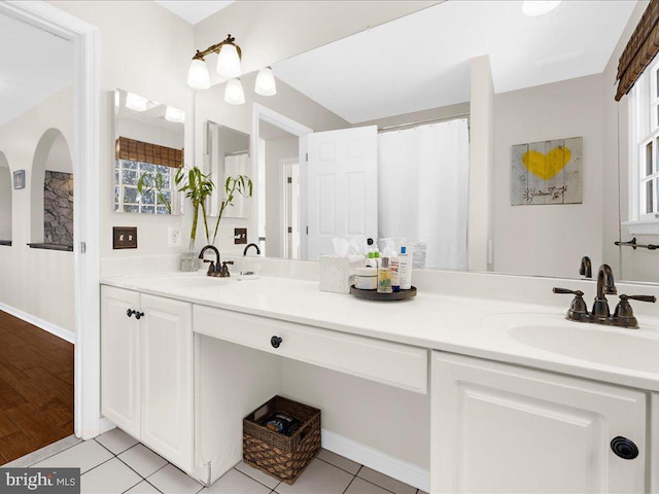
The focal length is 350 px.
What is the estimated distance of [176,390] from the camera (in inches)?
55.0

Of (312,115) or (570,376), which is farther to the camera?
(312,115)

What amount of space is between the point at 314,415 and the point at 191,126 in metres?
1.84

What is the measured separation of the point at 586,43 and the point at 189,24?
2.15 m

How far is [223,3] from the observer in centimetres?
202

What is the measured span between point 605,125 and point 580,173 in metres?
0.17

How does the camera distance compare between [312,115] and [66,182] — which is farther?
[66,182]

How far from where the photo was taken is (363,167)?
1602 mm

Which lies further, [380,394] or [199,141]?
[199,141]

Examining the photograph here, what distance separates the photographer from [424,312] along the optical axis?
1.10 meters

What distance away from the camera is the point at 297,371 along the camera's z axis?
1795mm

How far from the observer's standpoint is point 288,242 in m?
1.88

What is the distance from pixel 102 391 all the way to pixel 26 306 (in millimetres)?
3155

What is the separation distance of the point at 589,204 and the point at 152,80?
7.24 ft

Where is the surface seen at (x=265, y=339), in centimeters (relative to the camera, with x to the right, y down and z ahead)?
(-21, 30, 112)

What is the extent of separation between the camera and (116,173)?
1811 millimetres

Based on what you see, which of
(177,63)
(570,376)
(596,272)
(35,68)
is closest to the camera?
(570,376)

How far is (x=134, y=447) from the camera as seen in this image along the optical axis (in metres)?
1.67

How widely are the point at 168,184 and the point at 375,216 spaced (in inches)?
49.9

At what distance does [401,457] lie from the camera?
1494 mm

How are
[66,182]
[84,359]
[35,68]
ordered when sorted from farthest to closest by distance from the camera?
[66,182], [35,68], [84,359]

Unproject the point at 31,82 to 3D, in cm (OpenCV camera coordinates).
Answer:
(-274, -151, 319)

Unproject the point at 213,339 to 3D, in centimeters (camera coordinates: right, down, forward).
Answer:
(-48, 38, 143)
